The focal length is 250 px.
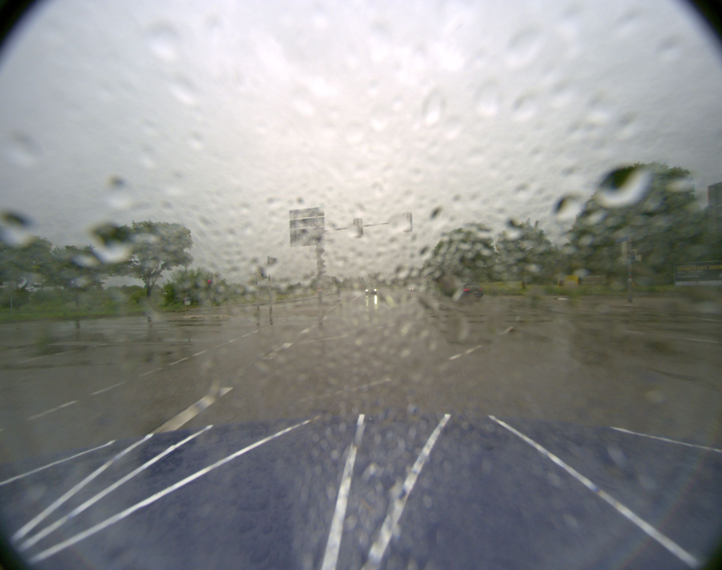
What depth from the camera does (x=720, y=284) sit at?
2182 cm

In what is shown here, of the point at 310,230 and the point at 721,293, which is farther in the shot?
the point at 721,293

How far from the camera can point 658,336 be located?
6.98 m

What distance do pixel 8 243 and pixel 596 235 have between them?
5928cm

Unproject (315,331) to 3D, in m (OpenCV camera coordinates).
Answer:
(-1.71, 1.59, 9.18)

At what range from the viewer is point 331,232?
16.9 meters

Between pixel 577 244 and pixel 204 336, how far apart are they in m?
33.7

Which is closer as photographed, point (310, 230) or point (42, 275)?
point (310, 230)

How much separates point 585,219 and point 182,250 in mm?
41754

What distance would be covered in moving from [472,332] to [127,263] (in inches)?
1206

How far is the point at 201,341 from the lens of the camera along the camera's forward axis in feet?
27.4

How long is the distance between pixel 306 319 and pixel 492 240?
35932 millimetres

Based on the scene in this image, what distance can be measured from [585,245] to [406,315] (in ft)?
81.1

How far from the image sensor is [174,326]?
12366 mm

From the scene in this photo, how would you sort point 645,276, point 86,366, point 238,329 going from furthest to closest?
point 645,276, point 238,329, point 86,366

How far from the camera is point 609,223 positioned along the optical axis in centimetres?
2334

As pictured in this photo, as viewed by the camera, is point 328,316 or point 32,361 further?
point 328,316

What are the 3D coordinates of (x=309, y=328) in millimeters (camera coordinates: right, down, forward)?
(-2091, 1593, 10022)

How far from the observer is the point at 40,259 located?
28.4 meters

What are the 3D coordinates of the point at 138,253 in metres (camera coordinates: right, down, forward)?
(-21.16, -3.25, 24.00)

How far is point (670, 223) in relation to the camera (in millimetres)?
20332

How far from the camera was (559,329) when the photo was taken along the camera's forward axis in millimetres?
8075

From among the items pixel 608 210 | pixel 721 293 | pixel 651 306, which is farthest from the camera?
pixel 608 210
